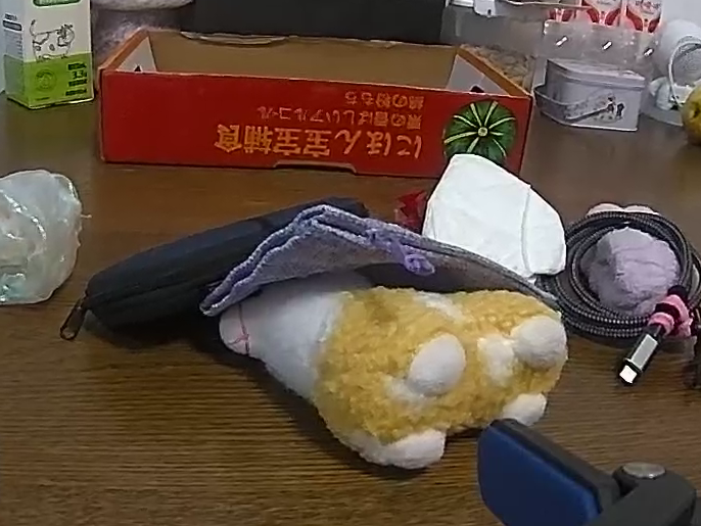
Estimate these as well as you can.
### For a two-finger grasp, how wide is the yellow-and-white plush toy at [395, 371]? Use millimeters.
61 mm

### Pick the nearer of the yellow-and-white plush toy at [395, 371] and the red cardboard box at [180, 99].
the yellow-and-white plush toy

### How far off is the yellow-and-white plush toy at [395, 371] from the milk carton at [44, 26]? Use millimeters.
575 mm

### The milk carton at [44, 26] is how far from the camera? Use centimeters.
70.5 cm

